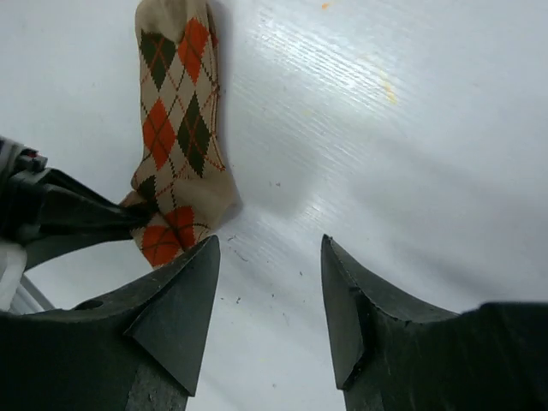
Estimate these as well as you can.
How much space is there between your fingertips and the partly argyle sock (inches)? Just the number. 5.6
